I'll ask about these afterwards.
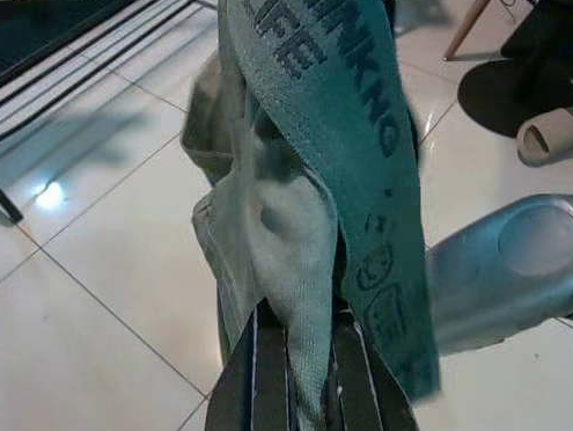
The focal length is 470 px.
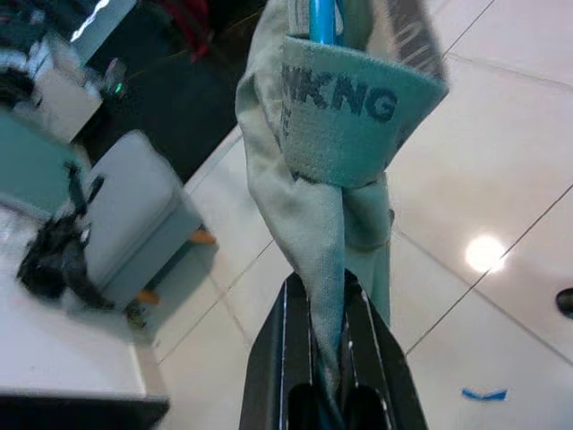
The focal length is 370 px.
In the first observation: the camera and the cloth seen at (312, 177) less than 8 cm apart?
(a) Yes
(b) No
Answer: b
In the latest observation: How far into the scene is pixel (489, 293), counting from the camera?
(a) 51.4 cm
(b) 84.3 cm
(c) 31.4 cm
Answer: b
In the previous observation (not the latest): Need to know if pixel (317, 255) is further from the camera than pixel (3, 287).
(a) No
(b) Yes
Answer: a
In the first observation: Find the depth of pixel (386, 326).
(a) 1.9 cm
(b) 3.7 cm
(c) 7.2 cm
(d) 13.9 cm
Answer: d
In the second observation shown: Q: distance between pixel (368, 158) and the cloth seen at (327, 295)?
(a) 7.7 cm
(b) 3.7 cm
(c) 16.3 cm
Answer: b
